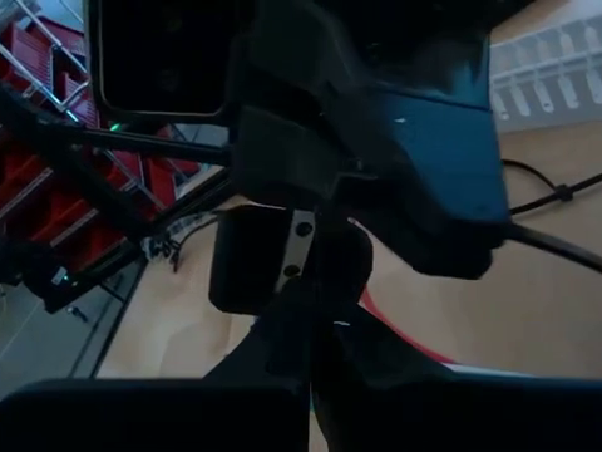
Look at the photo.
<question>Say the depth of point column 593, row 137. [inches] A rough figure will do. Return JSON.</question>
<answer>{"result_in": 10}</answer>
<question>Of point column 587, row 148 and point column 562, row 340, is the latter farther from the camera? Return JSON.</question>
<answer>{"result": false}</answer>
<question>Does the camera see point column 385, row 79 at a greater distance than point column 35, row 173? Return JSON.</question>
<answer>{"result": false}</answer>
